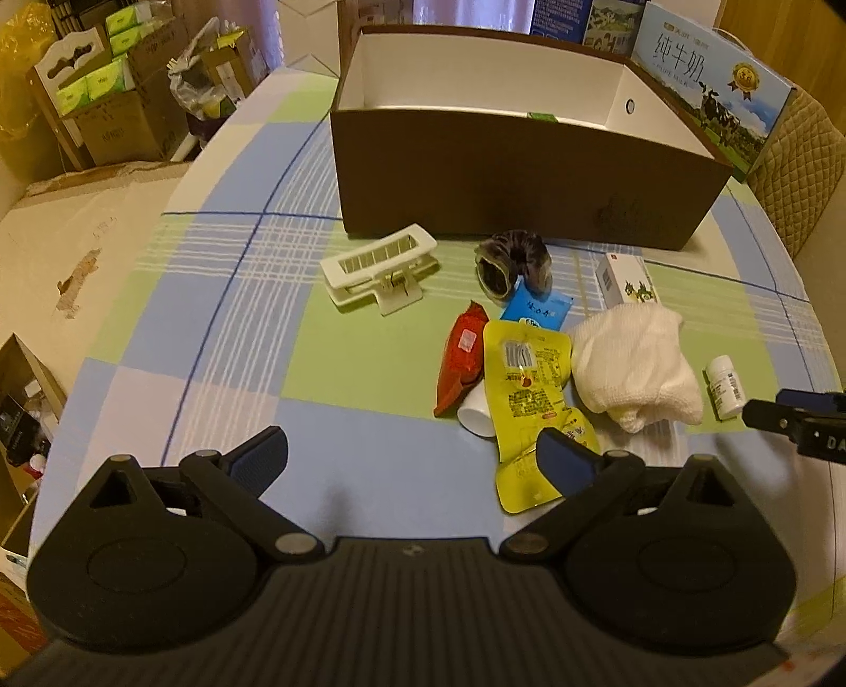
If the arm must stay on the far side of the white clip from the blue sachet @ x=536, y=309, which side of the white clip should it be on, right or left?
A) left
B) right
A) left
If objects were handed over in order from the top of the image to the bottom, which of the yellow pouch or the white clip would be handed over first?
A) the yellow pouch
B) the white clip
B) the white clip
Putting the blue sachet @ x=536, y=309 into the spot the white clip currently occupies means moving it which way in the image, left or right?
A) left
B) right
A) left
